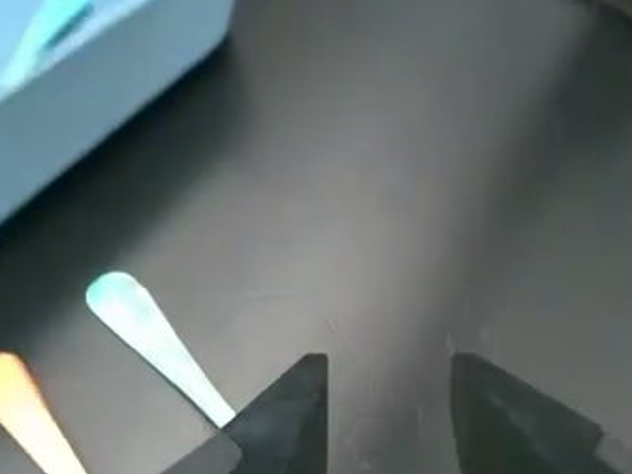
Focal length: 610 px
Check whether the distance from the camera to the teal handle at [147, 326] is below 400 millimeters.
Yes.

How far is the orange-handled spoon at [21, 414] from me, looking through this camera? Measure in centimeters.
21.0 centimeters.

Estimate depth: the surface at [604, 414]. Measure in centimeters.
25.1 centimeters.

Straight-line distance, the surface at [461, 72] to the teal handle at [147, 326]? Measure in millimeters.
230 millimeters.

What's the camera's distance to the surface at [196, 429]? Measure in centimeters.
22.2 centimeters.

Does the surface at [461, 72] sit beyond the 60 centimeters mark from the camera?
No.

